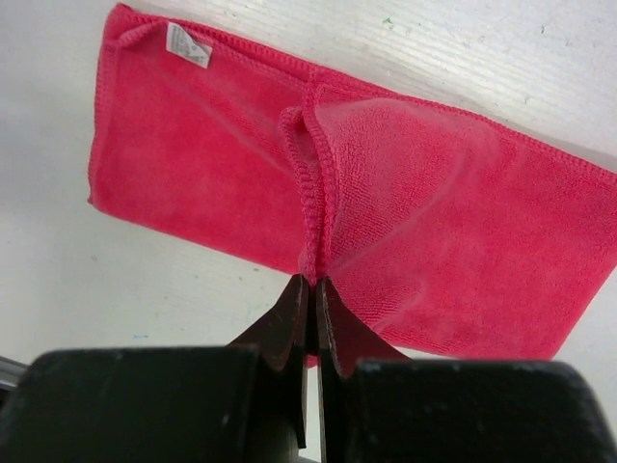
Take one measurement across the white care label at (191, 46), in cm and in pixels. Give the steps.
Actual span ≈ 2.7 cm
Endpoints: (166, 35), (210, 55)
Apparent span = √((210 − 166)² + (55 − 35)²) = 48 px
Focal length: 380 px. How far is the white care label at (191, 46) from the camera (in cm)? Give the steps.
Depth = focal length × actual span ÷ apparent span = 380 × 2.7 ÷ 48 = 21.4 cm
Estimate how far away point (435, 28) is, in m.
0.216
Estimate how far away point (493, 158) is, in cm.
22.8
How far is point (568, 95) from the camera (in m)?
0.222
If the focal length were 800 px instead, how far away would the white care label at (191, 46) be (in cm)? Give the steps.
Depth = focal length × actual span ÷ apparent span = 800 × 2.7 ÷ 48 = 45.0 cm
